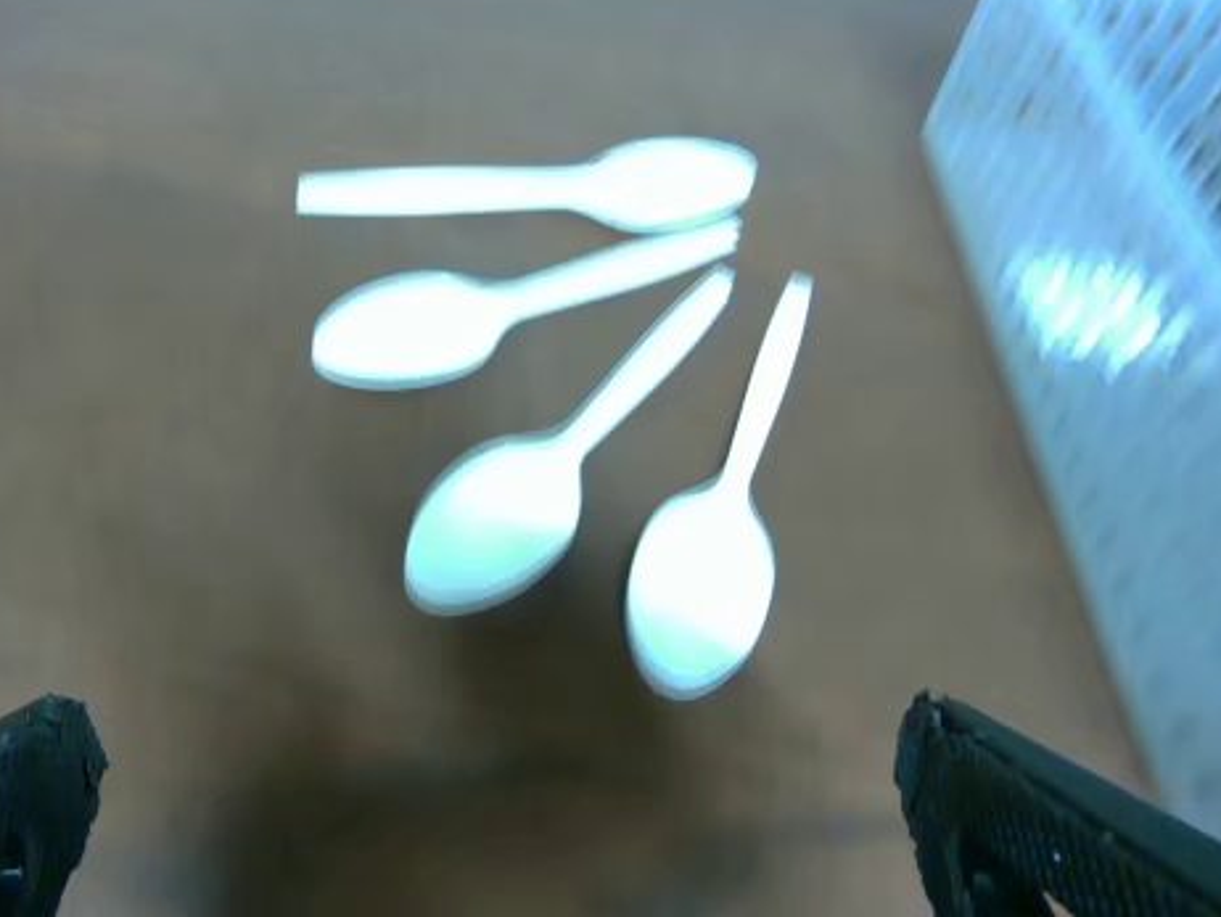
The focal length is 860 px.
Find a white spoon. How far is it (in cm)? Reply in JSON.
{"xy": [669, 181], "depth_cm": 33.5}
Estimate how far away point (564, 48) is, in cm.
38.9
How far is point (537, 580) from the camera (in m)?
0.23
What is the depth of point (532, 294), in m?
0.30
